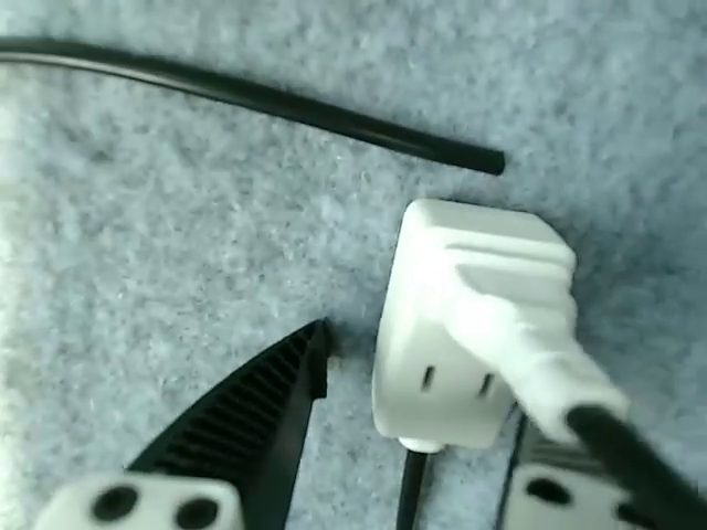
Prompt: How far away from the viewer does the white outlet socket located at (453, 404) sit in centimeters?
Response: Its depth is about 10.1 cm.

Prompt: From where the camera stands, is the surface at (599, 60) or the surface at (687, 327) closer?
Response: It looks like the surface at (599, 60) is nearer.

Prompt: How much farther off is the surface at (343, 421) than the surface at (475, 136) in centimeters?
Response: Something like 3.3 cm.

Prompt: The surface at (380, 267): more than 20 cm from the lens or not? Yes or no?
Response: No

